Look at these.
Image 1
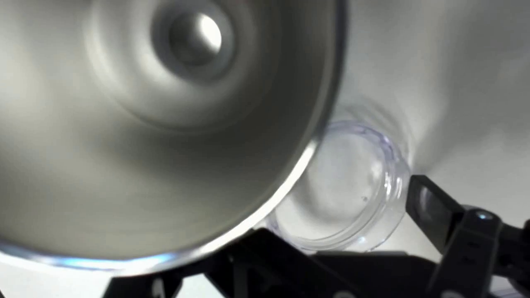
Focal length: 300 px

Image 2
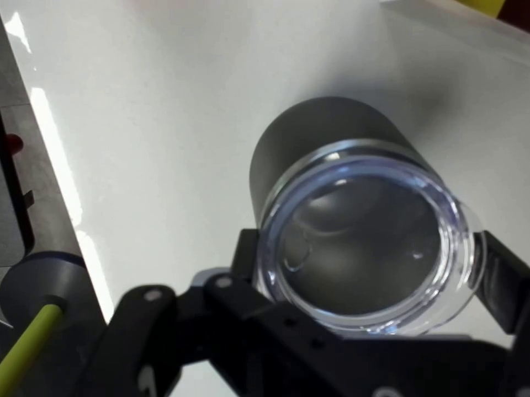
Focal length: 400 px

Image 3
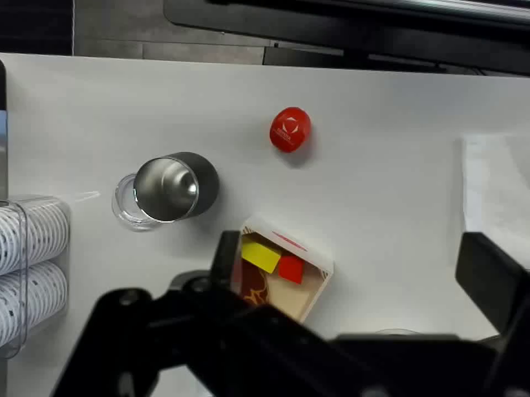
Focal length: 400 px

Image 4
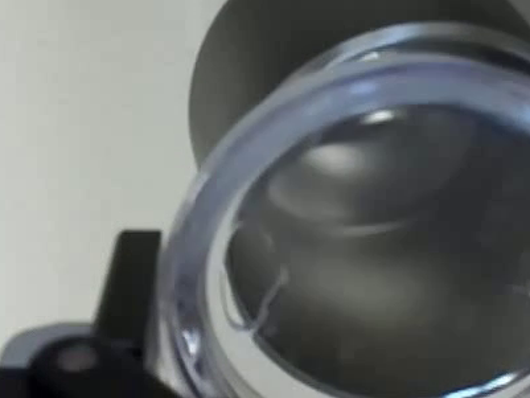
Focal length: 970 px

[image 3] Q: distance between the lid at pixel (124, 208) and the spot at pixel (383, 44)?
~44.4 centimetres
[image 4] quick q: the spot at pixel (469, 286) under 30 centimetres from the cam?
yes
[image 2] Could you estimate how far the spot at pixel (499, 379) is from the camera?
~7.5 centimetres
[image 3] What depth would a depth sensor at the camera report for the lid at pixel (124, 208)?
~61.1 centimetres
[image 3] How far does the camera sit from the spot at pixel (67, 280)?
~64.1 centimetres
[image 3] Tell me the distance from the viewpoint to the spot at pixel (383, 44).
~56.4 centimetres
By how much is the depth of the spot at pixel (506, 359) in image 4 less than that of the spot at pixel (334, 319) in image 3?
41.7 centimetres
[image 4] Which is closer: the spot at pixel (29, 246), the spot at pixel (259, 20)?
the spot at pixel (259, 20)
